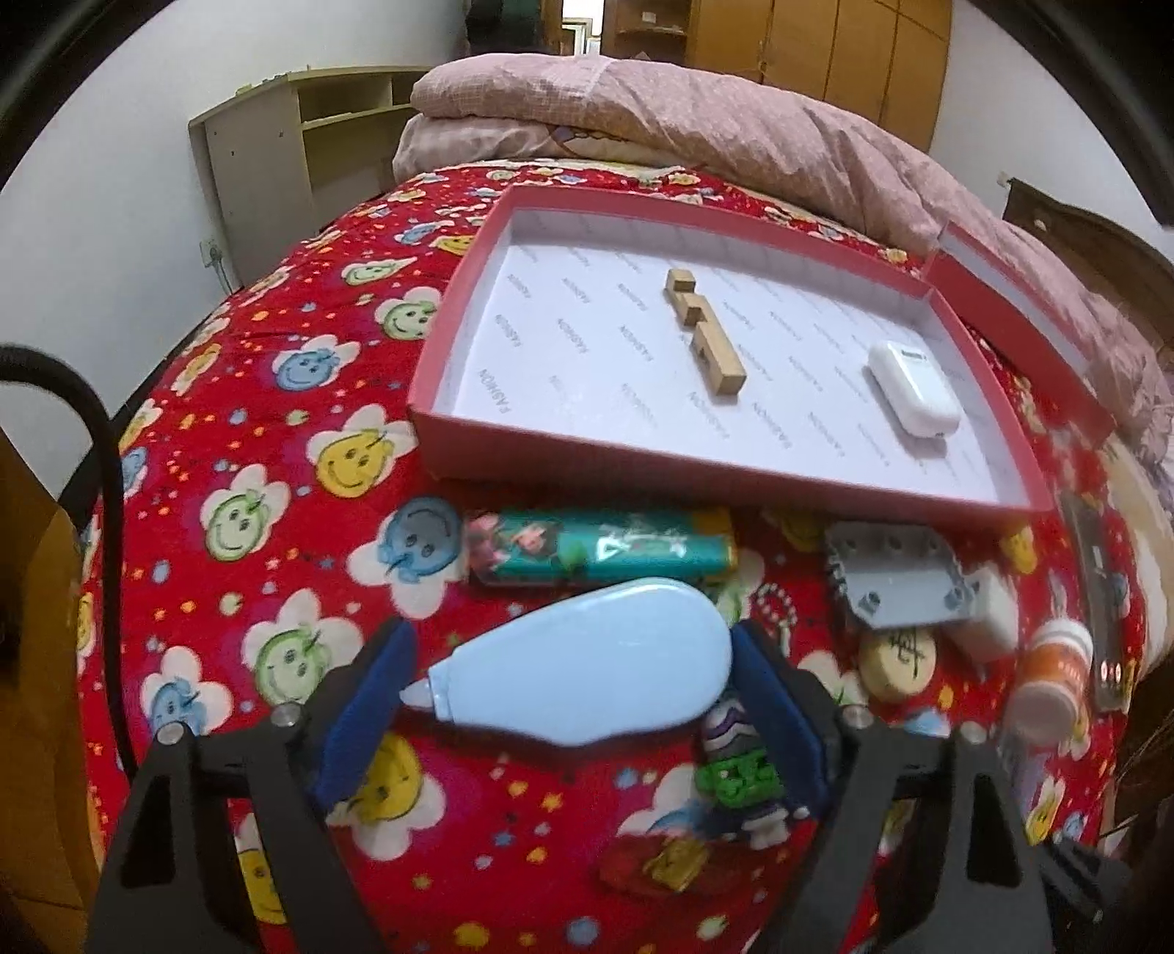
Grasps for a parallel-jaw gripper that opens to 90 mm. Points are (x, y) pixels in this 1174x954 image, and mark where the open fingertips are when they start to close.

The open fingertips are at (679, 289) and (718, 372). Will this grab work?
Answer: No

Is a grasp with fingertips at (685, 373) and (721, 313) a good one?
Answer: No

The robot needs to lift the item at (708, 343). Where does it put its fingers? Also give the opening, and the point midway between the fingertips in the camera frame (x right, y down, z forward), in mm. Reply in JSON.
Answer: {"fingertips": [[664, 329], [733, 332]], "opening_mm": 34, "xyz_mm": [58, -76, 183]}

